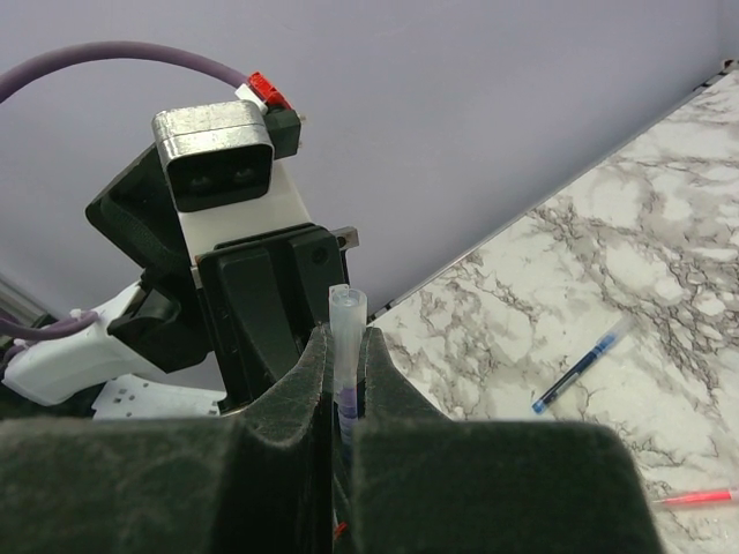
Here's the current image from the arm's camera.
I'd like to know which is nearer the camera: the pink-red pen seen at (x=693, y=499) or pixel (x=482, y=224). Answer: Should be the pink-red pen seen at (x=693, y=499).
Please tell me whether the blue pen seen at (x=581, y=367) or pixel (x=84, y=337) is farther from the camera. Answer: The blue pen seen at (x=581, y=367) sits farther back.
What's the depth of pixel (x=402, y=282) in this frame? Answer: I'd estimate 75.0 cm.
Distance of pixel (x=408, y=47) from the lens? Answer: Maybe 57.9 cm.
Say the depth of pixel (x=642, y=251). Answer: The camera is 53.1 cm from pixel (x=642, y=251).
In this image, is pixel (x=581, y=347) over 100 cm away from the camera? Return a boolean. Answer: False
